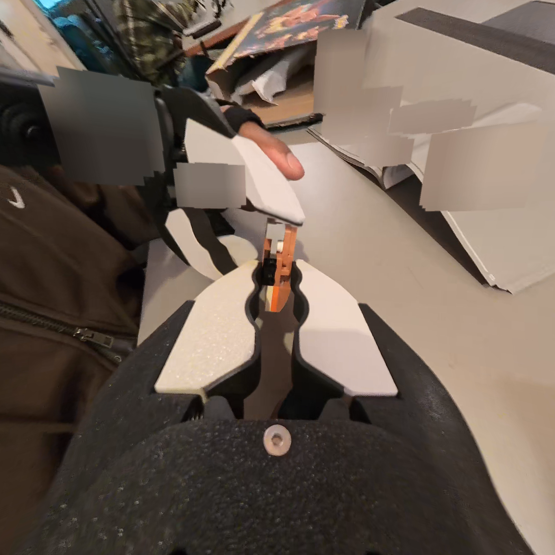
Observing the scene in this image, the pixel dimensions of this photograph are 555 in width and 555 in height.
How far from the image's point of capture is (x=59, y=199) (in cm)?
25.2

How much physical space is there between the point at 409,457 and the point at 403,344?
0.037m

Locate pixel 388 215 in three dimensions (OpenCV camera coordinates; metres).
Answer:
(0.120, -0.067, 0.250)

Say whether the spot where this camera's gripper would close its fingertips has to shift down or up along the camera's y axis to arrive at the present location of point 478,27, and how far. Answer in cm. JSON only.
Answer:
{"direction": "up", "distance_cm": 40.1}

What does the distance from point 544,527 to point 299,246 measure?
247 mm

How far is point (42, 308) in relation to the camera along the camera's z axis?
192 mm

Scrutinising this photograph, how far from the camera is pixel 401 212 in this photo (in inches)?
9.75

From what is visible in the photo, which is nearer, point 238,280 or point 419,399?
point 419,399

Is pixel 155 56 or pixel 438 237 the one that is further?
pixel 155 56

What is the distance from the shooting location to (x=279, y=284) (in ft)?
0.424

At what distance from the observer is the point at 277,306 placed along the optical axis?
13.2cm

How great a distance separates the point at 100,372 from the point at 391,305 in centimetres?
27.3

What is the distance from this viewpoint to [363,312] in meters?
0.091

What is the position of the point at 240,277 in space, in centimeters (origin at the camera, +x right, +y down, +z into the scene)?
(-1.7, 0.0, 11.0)

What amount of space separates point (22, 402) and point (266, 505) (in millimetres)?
209

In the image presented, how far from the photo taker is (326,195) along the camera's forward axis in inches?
11.46

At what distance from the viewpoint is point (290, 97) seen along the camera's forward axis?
0.439 meters

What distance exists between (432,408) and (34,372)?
0.803 feet

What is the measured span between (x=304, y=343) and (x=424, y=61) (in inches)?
20.97

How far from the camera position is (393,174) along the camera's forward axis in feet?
0.840

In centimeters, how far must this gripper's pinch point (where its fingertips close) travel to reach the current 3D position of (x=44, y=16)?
452.9

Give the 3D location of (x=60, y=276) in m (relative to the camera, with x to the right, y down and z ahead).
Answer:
(-0.200, -0.001, 0.215)

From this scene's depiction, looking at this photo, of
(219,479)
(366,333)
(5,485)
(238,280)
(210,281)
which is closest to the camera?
(219,479)

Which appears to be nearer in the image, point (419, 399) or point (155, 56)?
point (419, 399)

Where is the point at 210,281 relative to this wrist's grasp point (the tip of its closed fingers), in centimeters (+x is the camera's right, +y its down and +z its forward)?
(-7.9, 1.3, 13.1)

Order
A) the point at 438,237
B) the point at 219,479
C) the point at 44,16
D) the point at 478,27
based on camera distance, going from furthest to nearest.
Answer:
the point at 44,16 > the point at 478,27 > the point at 438,237 > the point at 219,479

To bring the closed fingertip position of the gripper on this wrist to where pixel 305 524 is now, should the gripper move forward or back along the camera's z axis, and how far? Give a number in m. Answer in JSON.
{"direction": "back", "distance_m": 0.105}
